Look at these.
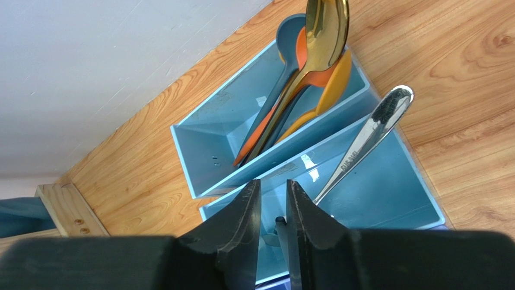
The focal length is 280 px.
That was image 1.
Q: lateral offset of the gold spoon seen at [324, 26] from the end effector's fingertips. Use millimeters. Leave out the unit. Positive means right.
+29
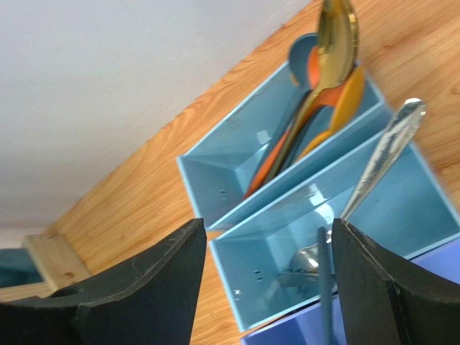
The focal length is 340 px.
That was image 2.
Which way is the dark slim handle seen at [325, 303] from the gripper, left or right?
right
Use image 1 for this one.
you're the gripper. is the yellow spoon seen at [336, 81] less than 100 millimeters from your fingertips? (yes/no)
yes
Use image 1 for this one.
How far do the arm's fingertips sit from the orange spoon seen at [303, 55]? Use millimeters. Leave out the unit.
95
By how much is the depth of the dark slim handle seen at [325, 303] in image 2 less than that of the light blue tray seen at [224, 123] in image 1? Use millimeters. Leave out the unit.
64
